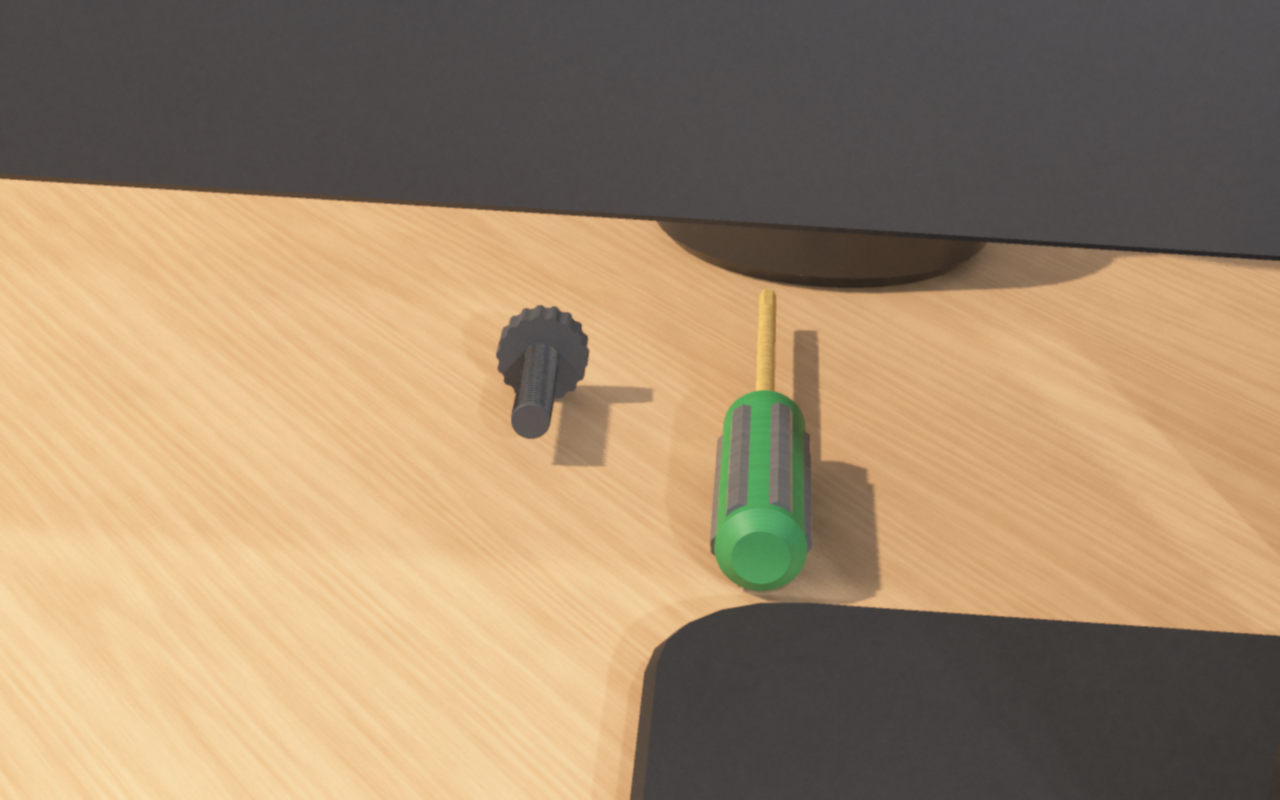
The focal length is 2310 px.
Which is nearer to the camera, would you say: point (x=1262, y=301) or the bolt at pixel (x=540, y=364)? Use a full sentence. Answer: Of the two, point (x=1262, y=301) and the bolt at pixel (x=540, y=364), the one nearest the camera is the bolt at pixel (x=540, y=364).
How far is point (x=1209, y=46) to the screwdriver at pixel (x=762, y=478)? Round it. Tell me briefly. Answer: Straight-line distance, point (x=1209, y=46) to the screwdriver at pixel (x=762, y=478): 0.17 m.
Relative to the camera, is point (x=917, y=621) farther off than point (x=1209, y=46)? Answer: yes
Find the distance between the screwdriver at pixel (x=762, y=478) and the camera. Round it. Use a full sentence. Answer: The estimated depth of the screwdriver at pixel (x=762, y=478) from the camera is 0.42 m.
